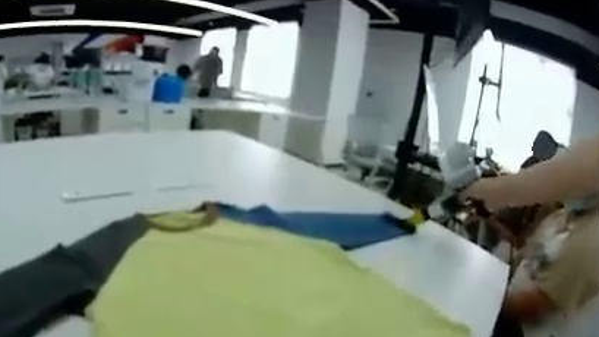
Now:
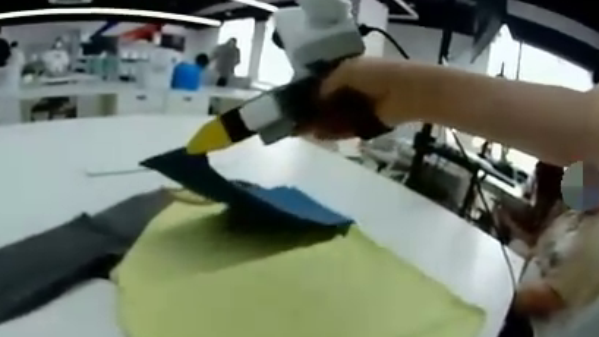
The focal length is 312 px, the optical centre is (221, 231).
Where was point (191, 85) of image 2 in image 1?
[173, 97]
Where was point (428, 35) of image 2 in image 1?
[409, 40]
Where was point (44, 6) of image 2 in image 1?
[27, 19]
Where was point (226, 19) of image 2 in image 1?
[208, 29]
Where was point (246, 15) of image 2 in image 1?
[228, 24]
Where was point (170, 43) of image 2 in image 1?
[152, 55]
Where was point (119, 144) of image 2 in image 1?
[98, 165]
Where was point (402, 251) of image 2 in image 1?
[384, 270]
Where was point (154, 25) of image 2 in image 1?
[136, 36]
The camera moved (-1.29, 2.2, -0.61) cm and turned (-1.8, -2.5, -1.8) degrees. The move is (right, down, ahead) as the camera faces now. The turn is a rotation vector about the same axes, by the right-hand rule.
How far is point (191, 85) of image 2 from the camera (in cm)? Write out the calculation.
Same point in image 1: (173, 97)
Lens distortion: too large to triangulate
Depth ≈ 253.5 cm
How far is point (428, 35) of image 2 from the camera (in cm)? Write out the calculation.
Same point in image 1: (409, 40)
Lens distortion: too large to triangulate
Depth ≈ 338.2 cm
